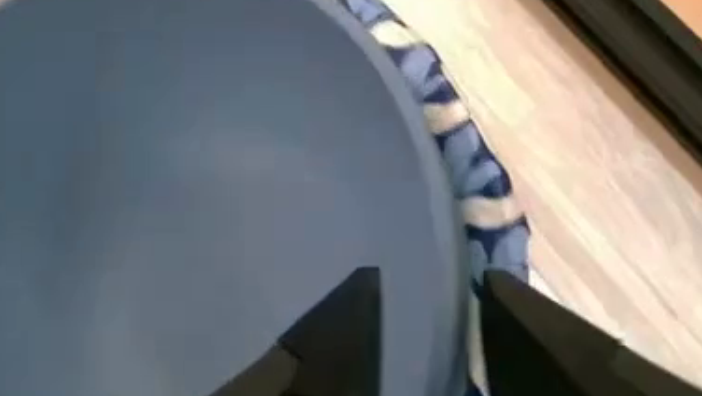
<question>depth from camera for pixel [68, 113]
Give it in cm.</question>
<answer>approx. 17.5cm</answer>
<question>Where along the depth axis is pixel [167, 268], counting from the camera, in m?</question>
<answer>approx. 0.189m</answer>
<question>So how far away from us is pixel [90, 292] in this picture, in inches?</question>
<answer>approx. 7.4in</answer>
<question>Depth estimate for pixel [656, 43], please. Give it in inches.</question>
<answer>approx. 7.7in</answer>
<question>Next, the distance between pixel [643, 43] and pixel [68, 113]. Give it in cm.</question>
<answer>approx. 18.2cm</answer>
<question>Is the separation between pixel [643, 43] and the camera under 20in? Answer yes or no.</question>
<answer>yes</answer>
